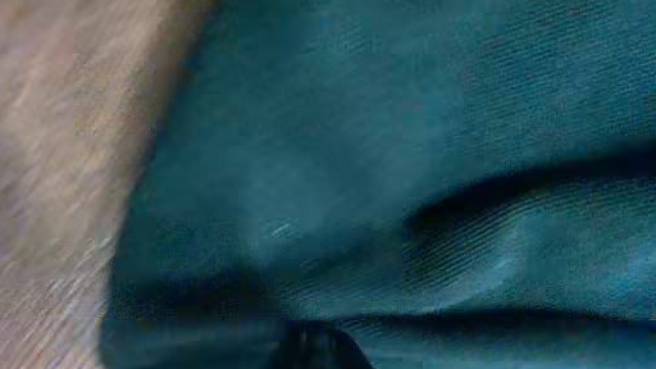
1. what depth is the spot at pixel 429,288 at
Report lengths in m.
0.083 m from the camera.
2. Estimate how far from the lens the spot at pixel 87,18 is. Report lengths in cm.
Somewhere near 6.8 cm.
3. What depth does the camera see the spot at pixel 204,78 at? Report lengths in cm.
Somewhere near 6.9 cm.
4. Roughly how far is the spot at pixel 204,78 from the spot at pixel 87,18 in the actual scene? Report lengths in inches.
~0.9 in
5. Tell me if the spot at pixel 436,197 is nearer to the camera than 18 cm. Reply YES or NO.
YES
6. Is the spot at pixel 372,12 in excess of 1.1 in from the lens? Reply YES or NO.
YES
